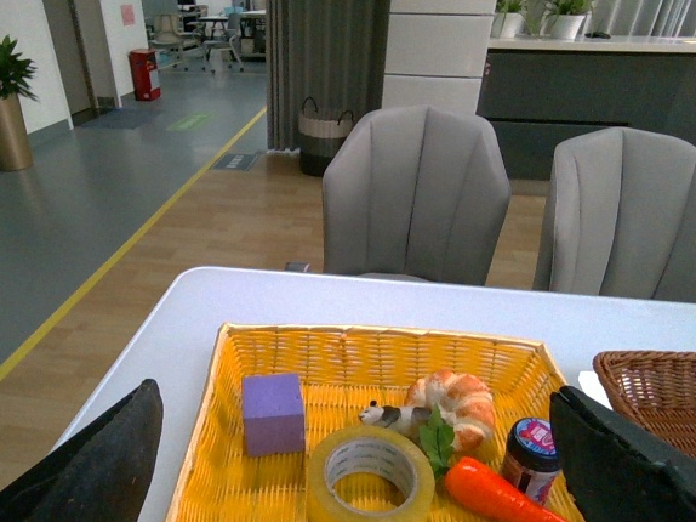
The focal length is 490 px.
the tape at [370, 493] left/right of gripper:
right
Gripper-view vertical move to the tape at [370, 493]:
down
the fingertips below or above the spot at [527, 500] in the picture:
above
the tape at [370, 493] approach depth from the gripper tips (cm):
22.8
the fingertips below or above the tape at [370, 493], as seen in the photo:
above
